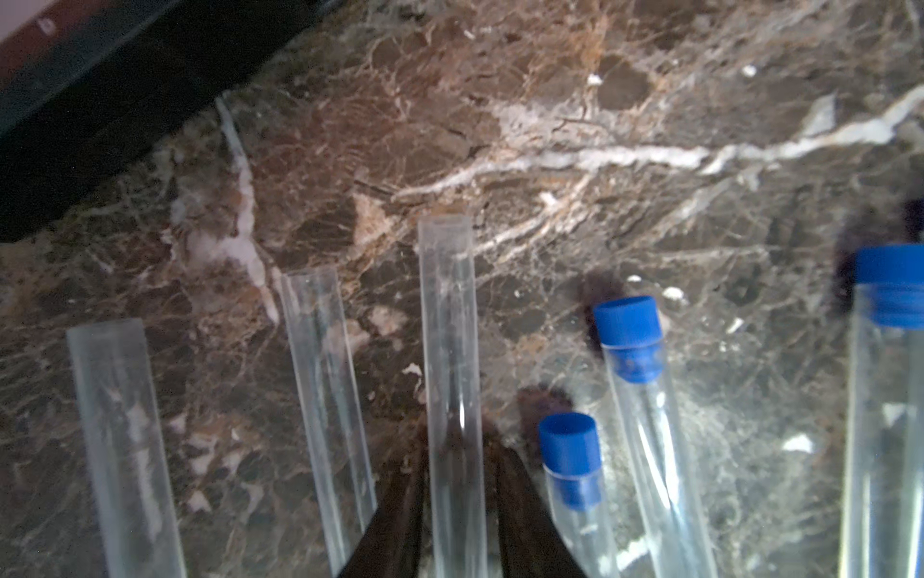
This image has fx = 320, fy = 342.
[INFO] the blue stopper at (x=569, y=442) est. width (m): 0.014
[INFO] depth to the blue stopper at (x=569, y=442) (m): 0.085
